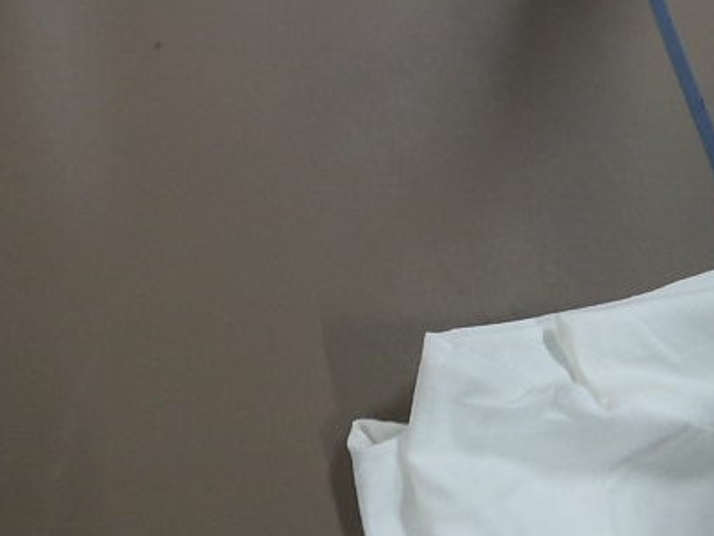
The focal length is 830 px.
pixel (x=41, y=301) depth value (cm): 33.4
distance camera to pixel (x=132, y=506) (cm): 30.5
Euclidean pixel (x=604, y=260)–pixel (x=132, y=506) (cm): 24.0
